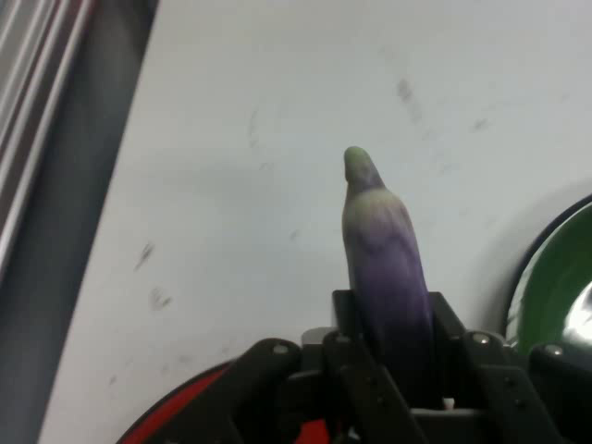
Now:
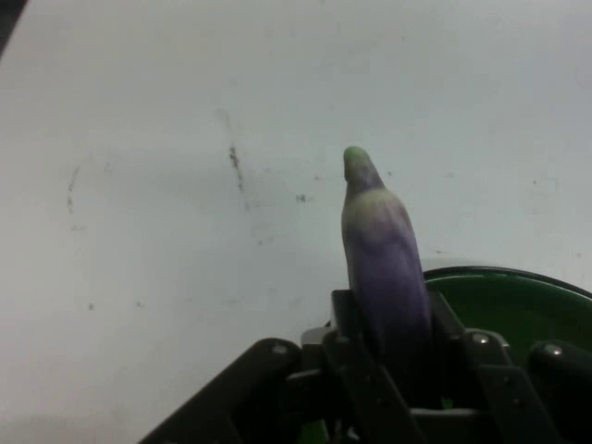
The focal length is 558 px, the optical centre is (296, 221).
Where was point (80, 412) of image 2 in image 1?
[307, 317]
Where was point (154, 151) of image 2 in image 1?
[327, 88]
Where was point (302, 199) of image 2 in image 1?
[481, 121]
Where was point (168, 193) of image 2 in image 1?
[348, 125]
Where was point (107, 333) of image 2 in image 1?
[317, 249]
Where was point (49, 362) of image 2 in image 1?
[269, 276]
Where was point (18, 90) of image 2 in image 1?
[184, 42]
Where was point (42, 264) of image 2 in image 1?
[243, 193]
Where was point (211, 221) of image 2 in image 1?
[395, 147]
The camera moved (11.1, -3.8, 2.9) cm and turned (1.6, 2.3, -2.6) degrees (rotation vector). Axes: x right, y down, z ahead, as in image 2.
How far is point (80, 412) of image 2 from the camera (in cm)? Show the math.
Match in image 1: (307, 317)
Lens distortion: small
Without the rotation = (307, 317) rotated by (-1.6, -2.3, 2.6) degrees = (280, 333)
Disparity in x = 280 - 80 = 200 px
Pixels from centre = 280 - 296 = -16 px
Depth = (focal length * move right - pixels from centre * move ahead) / disparity = (558 * 11.1 - (-16) * 2.9) / 200 = (6193.8 - (-46.4)) / 200 = 6240.2 / 200 = 31.2 cm
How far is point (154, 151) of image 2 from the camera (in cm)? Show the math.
Match in image 1: (327, 88)
Lens distortion: small
Without the rotation = (327, 88) rotated by (-1.6, -2.3, 2.6) degrees = (310, 106)
Disparity in x = 310 - 154 = 156 px
Pixels from centre = 310 - 296 = 14 px
Depth = (focal length * move right - pixels from centre * move ahead) / disparity = (558 * 11.1 - 14 * 2.9) / 156 = (6193.8 - 40.6) / 156 = 6153.2 / 156 = 39.4 cm
